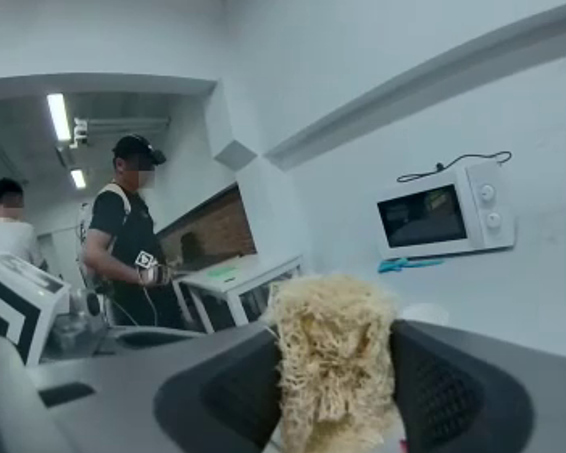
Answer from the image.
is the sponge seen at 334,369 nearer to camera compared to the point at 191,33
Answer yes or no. Yes
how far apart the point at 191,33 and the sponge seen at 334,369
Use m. 2.21 m
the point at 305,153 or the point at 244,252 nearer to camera The point at 305,153
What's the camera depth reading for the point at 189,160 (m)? 2.89 m
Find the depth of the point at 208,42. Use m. 1.60 m
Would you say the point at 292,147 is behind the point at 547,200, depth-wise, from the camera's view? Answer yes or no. Yes
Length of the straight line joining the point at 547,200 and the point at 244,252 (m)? 2.42 m
